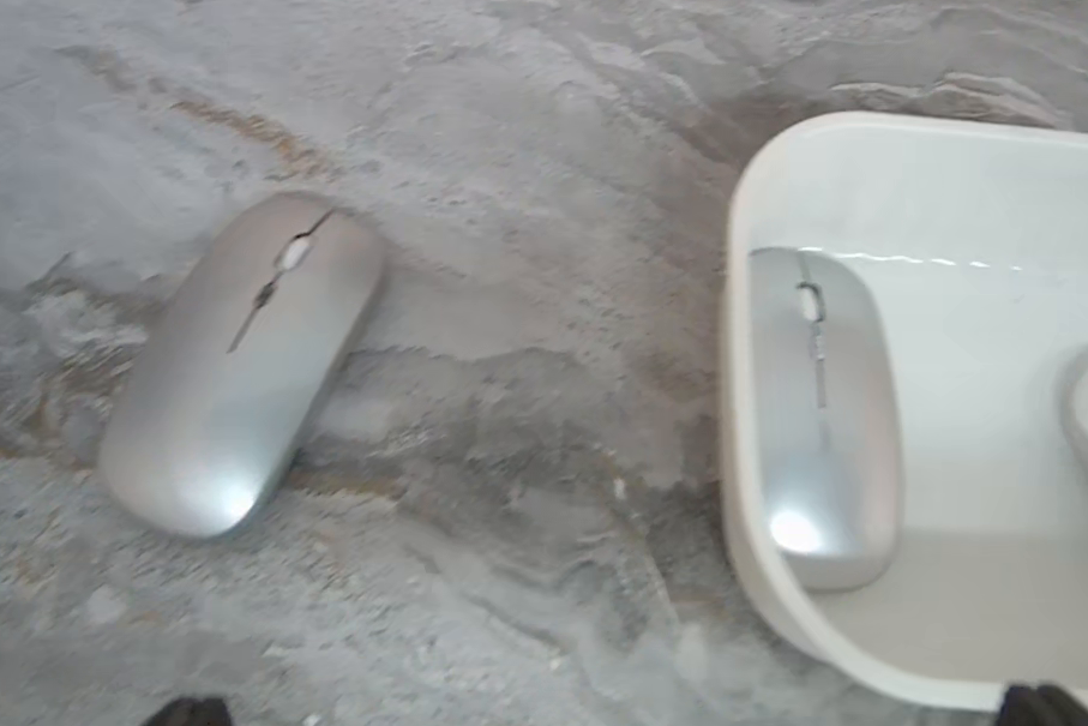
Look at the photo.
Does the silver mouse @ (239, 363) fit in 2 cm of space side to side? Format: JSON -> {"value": false}
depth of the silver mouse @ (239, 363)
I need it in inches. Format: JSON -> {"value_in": 9.7}
